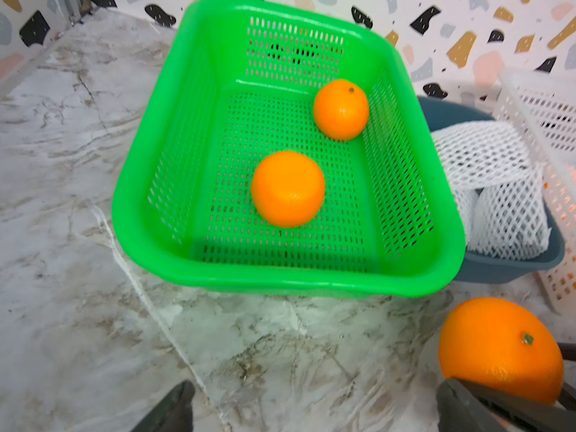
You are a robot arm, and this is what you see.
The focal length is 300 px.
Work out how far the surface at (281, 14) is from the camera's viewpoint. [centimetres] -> 39 cm
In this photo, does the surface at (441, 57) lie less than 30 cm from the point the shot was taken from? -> No
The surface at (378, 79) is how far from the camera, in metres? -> 0.39 m
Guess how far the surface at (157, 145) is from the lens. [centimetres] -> 24 cm
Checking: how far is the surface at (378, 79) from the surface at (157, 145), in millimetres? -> 290 mm
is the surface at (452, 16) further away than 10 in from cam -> Yes
